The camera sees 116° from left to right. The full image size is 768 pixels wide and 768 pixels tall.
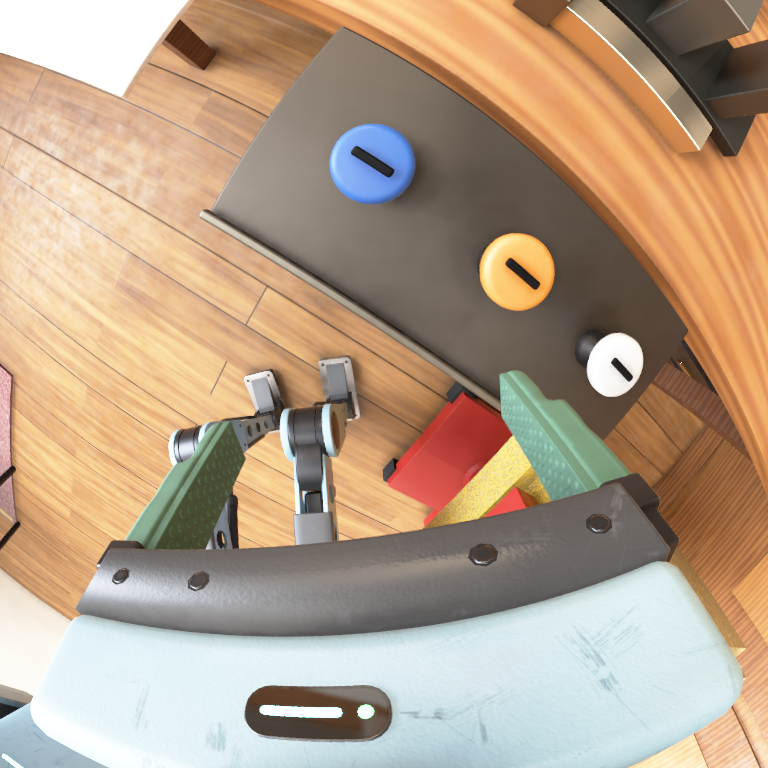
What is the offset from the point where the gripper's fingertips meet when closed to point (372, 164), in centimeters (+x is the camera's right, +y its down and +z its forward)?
(0.3, -11.3, -0.1)

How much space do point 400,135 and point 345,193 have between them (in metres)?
0.038

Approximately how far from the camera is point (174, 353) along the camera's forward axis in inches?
40.67

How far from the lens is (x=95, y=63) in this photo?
0.146 metres

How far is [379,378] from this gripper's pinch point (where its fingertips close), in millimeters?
937

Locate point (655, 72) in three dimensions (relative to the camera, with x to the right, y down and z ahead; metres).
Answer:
(0.182, -0.208, 0.146)

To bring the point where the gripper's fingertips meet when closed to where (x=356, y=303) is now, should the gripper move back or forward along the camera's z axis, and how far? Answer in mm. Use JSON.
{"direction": "forward", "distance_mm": 58}

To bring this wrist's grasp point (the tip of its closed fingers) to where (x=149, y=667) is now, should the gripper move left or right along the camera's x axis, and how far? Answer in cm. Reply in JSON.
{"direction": "left", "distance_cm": 2.8}

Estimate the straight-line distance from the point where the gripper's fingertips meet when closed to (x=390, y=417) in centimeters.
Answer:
99.3

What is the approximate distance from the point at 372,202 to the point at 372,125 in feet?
0.124

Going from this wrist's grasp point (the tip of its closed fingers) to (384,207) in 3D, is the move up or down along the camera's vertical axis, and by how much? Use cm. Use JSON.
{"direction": "up", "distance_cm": 11.2}

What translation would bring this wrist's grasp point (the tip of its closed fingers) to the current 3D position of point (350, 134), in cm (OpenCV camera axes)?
(-0.8, -12.8, -0.5)

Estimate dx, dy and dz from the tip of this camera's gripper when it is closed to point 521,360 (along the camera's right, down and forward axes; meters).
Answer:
(0.096, -0.030, 0.082)

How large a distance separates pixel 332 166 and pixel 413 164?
37 mm

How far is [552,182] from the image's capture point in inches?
7.42

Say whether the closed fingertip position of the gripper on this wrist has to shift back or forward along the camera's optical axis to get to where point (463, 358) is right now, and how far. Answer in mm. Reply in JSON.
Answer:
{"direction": "forward", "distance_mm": 81}

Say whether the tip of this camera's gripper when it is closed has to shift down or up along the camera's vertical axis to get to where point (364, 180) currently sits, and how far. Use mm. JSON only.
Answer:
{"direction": "up", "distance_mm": 107}

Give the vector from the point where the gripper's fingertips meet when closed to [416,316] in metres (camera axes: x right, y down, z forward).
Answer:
(0.027, -0.054, 0.069)

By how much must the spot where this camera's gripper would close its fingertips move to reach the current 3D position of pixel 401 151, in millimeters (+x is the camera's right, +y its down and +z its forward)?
(16, -120, -1)

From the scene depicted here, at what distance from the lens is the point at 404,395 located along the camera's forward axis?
43.79 inches
